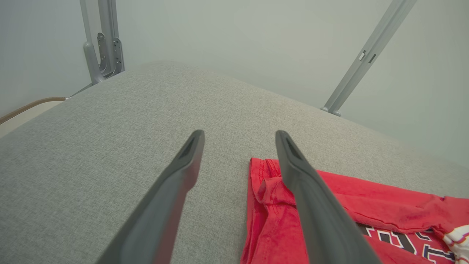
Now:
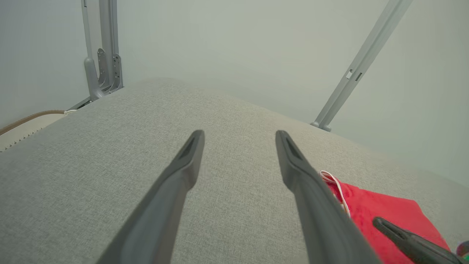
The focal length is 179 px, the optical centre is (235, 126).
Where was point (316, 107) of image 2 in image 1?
[325, 92]
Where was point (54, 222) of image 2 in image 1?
[51, 214]
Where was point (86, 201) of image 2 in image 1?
[85, 191]
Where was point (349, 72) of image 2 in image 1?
[362, 54]
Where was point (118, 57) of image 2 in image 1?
[118, 41]
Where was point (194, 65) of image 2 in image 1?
[197, 48]
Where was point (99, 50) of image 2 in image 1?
[99, 34]
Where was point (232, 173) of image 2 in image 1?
[241, 161]
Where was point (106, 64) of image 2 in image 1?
[106, 49]
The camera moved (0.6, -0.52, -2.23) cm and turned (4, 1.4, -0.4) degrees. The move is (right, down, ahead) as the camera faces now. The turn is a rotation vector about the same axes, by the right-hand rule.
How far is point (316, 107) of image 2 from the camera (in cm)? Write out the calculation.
In image 1: (325, 92)
Lens distortion: small
Corrected for the turn = (325, 92) rotated by (-4, -1.4, 0.4) degrees = (319, 106)
Disparity in x = 319 - 316 = 3 px, too small to triangulate
Depth: about 76.2 cm
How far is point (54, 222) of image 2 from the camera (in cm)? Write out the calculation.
In image 1: (51, 214)
Lens distortion: too large to triangulate
Depth: about 16.2 cm
